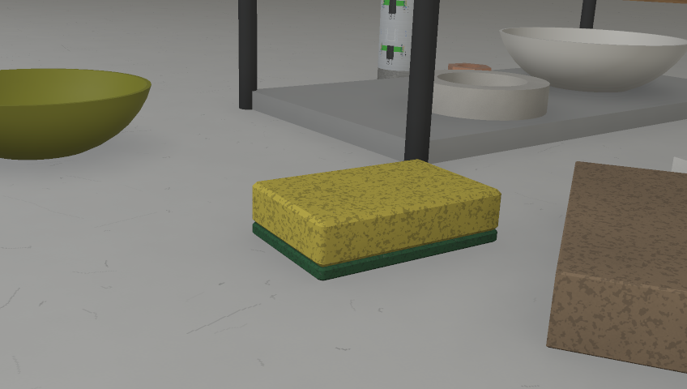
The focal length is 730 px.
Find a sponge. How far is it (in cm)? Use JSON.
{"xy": [373, 216], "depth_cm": 32.0}
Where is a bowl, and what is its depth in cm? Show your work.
Location: (592, 59)
Edge pixels: (510, 55), (673, 65)
Size in the image = sqrt((673 - 510)^2 + (65 - 55)^2) = 163 px
Physical size ≈ 15.3 cm
Depth = focal length * physical size / size in the image = 730 * 15.3 / 163 = 68.5 cm
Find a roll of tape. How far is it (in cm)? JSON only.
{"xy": [489, 97], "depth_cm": 57.0}
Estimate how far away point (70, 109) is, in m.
0.44
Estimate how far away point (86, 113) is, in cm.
45.3
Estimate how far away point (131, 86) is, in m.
0.55
